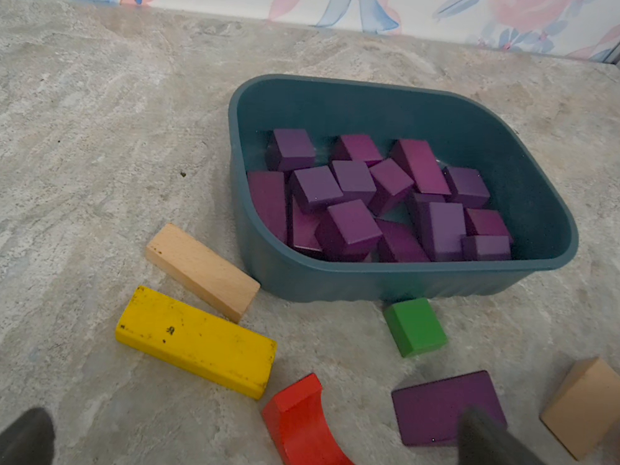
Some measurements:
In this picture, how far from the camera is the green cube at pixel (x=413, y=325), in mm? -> ~274 mm
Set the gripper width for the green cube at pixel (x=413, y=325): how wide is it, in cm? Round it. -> ~3 cm
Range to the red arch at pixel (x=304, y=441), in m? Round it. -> ~0.22 m
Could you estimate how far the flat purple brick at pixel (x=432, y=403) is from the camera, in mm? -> ~239 mm
